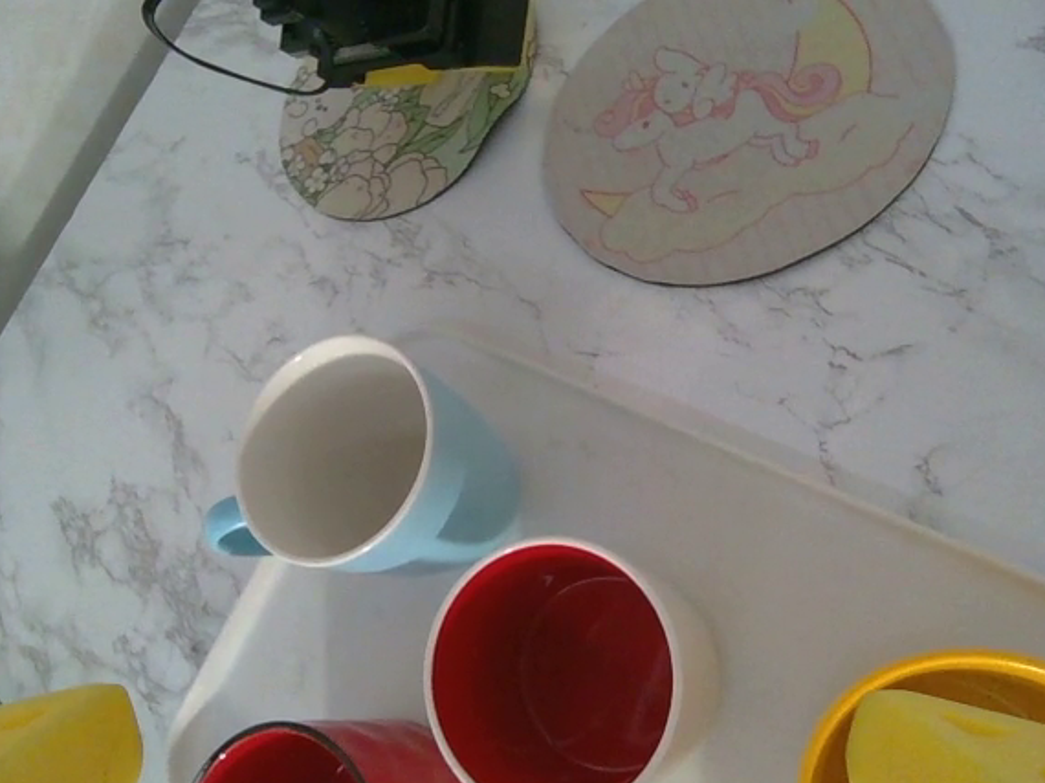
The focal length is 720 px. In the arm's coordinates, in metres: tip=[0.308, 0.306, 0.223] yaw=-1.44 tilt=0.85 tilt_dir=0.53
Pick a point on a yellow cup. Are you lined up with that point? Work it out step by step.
Yellow cup: pixel (989, 679)
Spot straight below the gripper: (681, 712)
Offset right in the image ≈ 0.076 m
Offset up in the image ≈ 0.008 m
Image right, in the arm's axes = (cos(yaw), sin(yaw)) = (cos(-1.44), sin(-1.44)) = (0.130, -0.991)
Image up, in the arm's axes = (-sin(yaw), cos(yaw)) = (0.991, 0.130)
Move = offset right × image right + offset up × image up = 0.076 × (0.130, -0.991) + 0.008 × (0.991, 0.130) = (0.018, -0.074) m
Goal = tip + move = (0.308, 0.306) + (0.018, -0.074) = (0.326, 0.232) m
Length of the move = √(0.018² + (-0.074)²) = 0.076 m
Lined up (within 0.02 m)? 0.076 ≥ 0.02, so no
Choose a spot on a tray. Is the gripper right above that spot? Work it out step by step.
Tray: pixel (816, 587)
Spot straight below the gripper: (681, 712)
Offset right in the image ≈ 0.040 m
Offset up in the image ≈ 0.043 m
Image right, in the arm's axes = (cos(yaw), sin(yaw)) = (cos(-1.44), sin(-1.44)) = (0.130, -0.991)
Image up, in the arm's axes = (-sin(yaw), cos(yaw)) = (0.991, 0.130)
Move = offset right × image right + offset up × image up = 0.040 × (0.130, -0.991) + 0.043 × (0.991, 0.130) = (0.048, -0.034) m
Goal = tip + move = (0.308, 0.306) + (0.048, -0.034) = (0.356, 0.272) m
Length of the move = √(0.048² + (-0.034)²) = 0.059 m
Lined up (within 0.02 m)? 0.059 ≥ 0.02, so no
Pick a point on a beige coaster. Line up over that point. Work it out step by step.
Beige coaster: pixel (728, 136)
Spot straight below the gripper: (681, 712)
Offset right in the image ≈ 0.030 m
Offset up in the image ≈ 0.249 m
Image right, in the arm's axes = (cos(yaw), sin(yaw)) = (cos(-1.44), sin(-1.44)) = (0.130, -0.991)
Image up, in the arm's axes = (-sin(yaw), cos(yaw)) = (0.991, 0.130)
Move = offset right × image right + offset up × image up = 0.030 × (0.130, -0.991) + 0.249 × (0.991, 0.130) = (0.251, 0.003) m
Goal = tip + move = (0.308, 0.306) + (0.251, 0.003) = (0.559, 0.309) m
Length of the move = √(0.251² + 0.003²) = 0.251 m
Lined up before moving (within 0.02 m)? 0.251 ≥ 0.02, so no
